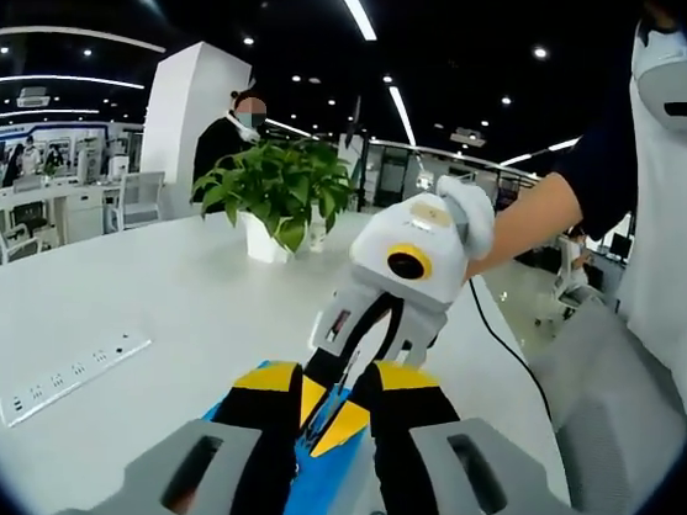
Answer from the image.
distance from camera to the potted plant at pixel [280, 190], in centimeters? 53.8 cm
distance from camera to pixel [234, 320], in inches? 15.2 in
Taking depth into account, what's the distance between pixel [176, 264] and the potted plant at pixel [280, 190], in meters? 0.311 m
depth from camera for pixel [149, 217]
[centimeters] 187.3 cm
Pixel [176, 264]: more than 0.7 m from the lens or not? no
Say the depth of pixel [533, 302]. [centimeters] 284.7 cm
